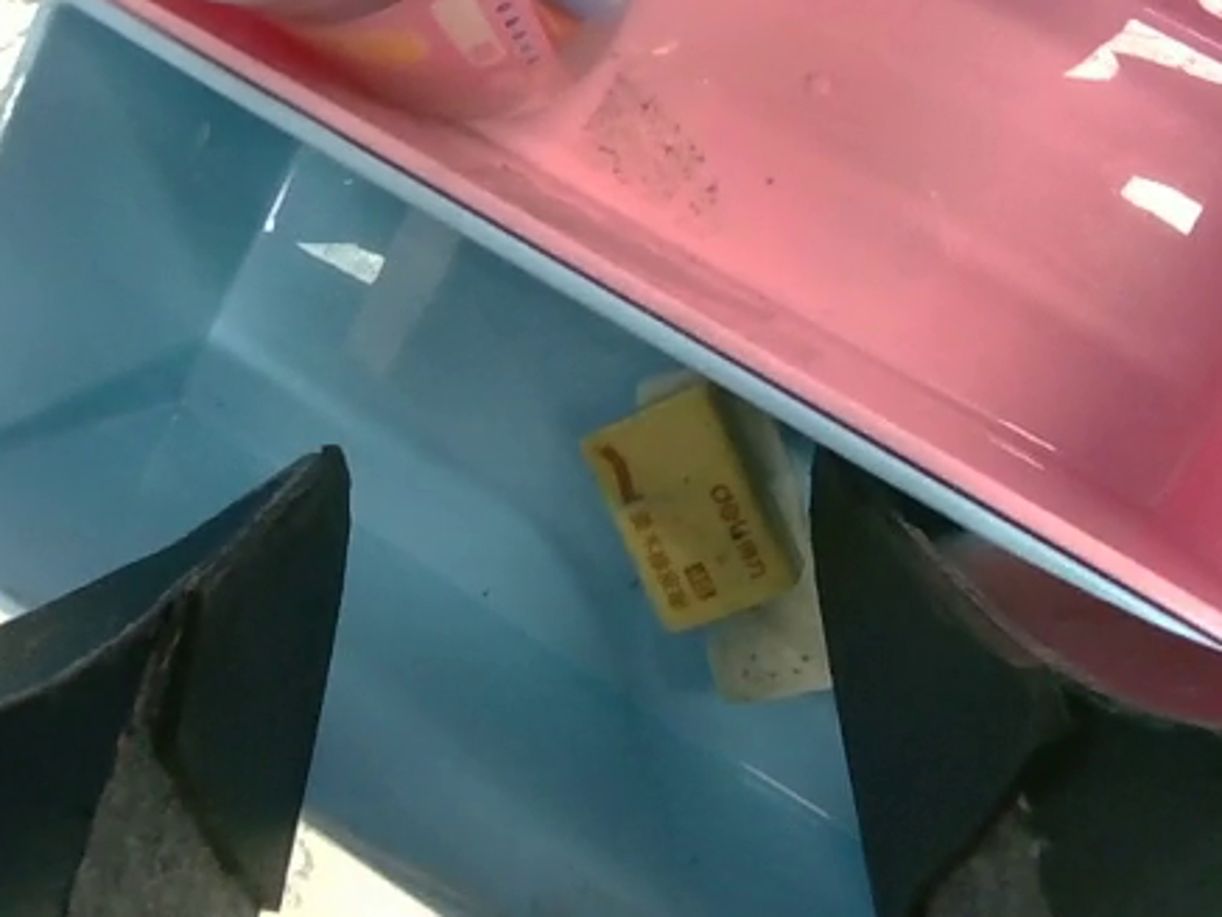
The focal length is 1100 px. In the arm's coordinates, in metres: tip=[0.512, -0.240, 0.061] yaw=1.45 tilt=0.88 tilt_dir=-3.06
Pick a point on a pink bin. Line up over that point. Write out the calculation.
Pink bin: pixel (1024, 116)
Going straight down, the gripper lands at: (604, 458)
Error right in the image ≈ 0.062 m
Error up in the image ≈ 0.052 m
Image right, in the arm's axes = (cos(yaw), sin(yaw)) = (cos(1.45), sin(1.45)) = (0.121, 0.993)
Image up, in the arm's axes = (-sin(yaw), cos(yaw)) = (-0.993, 0.121)
Move = error right × image right + error up × image up = 0.062 × (0.121, 0.993) + 0.052 × (-0.993, 0.121) = (-0.044, 0.068) m
Target = tip + move = (0.512, -0.240) + (-0.044, 0.068) = (0.468, -0.172) m
Length of the move = √((-0.044)² + 0.068²) = 0.081 m
Already lined up (within 0.02 m)? 0.081 ≥ 0.02, so no
